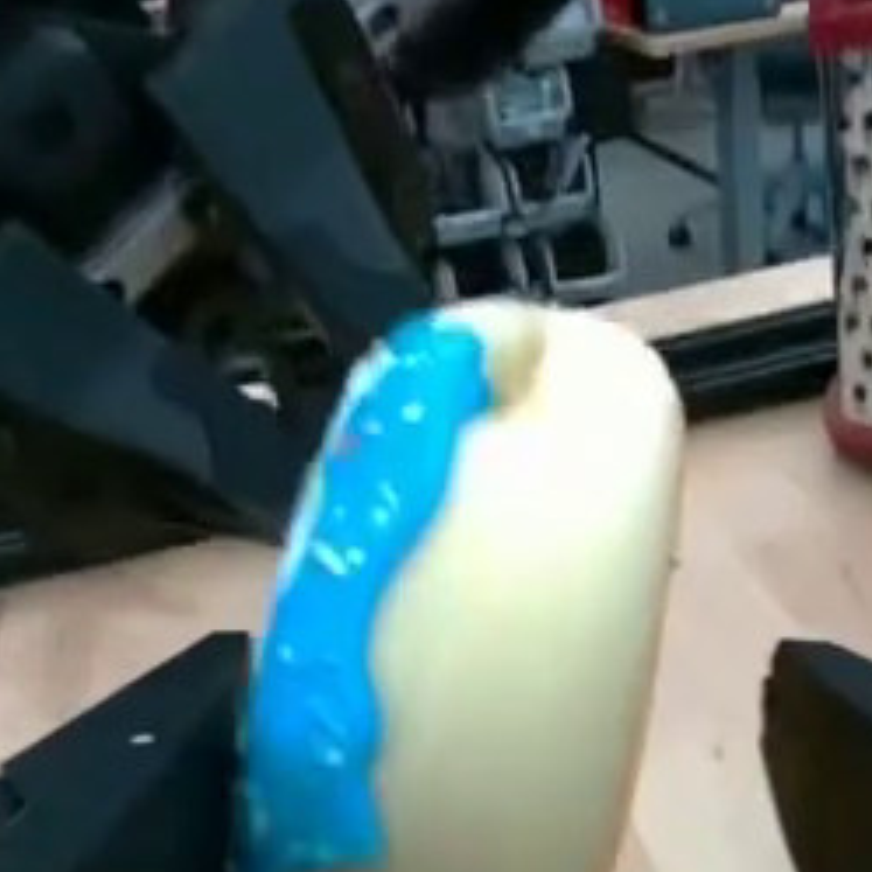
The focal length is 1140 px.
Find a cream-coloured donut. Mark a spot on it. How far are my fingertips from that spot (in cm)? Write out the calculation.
Where the fingertips would meet: at (504, 679), depth ≈ 10.9 cm
Cream-coloured donut: at (453, 670), depth ≈ 8.0 cm
Forward = object depth - fingertip depth = 8.0 - 10.9 = -2.9 cm
Right of the fingertips ≈ -0.6 cm
Down from the fingertips ≈ -0.6 cm
Distance = √(forward² + right² + down²) = √((-2.9)² + (-0.6)² + (-0.6)²) = 3.0 cm
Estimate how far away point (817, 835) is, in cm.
9.4
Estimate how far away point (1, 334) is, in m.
0.14
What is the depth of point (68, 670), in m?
0.49
